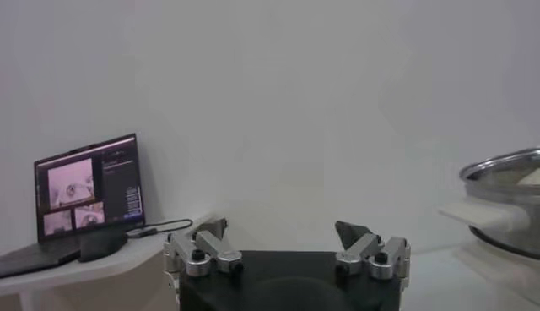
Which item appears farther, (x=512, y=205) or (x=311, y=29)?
(x=311, y=29)

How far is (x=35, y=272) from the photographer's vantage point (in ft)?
1.62

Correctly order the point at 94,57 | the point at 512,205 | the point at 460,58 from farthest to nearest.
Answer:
the point at 94,57, the point at 460,58, the point at 512,205

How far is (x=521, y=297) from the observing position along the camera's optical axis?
0.999 feet

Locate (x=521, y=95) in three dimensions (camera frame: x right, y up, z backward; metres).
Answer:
(0.551, 0.135, -0.605)

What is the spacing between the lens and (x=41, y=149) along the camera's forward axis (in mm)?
883

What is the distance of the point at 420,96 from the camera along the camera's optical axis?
656mm

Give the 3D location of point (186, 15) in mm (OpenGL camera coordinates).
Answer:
(-240, 396, -776)

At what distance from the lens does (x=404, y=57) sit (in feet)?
2.17

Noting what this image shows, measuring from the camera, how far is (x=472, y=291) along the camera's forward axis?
1.564 feet

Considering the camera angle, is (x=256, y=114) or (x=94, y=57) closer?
(x=256, y=114)

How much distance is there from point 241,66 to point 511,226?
0.65m

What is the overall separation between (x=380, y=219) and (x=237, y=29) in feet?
2.02

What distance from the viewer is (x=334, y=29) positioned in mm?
695

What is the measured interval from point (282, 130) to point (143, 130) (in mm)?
414

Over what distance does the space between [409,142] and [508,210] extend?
40.7 cm

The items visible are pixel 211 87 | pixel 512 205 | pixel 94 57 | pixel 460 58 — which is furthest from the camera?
pixel 94 57

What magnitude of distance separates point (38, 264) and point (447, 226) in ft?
2.79

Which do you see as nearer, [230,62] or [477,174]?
[477,174]

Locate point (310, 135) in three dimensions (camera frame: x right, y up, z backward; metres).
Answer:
(0.099, 0.054, -0.712)

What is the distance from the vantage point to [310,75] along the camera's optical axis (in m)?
0.71

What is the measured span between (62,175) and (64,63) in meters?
0.35

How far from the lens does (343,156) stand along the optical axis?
0.70 metres
